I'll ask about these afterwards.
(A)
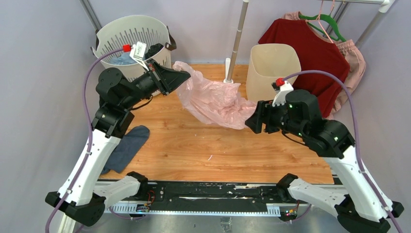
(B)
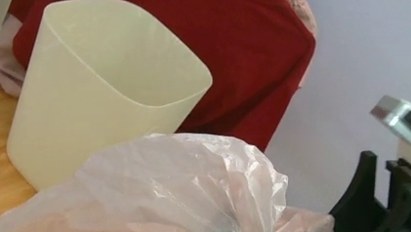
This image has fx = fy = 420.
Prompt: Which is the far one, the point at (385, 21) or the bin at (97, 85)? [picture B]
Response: The point at (385, 21)

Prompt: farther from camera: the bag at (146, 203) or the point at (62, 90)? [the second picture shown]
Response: The point at (62, 90)

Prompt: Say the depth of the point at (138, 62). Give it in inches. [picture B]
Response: 28.8 inches

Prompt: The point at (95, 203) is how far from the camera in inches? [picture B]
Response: 5.1 inches

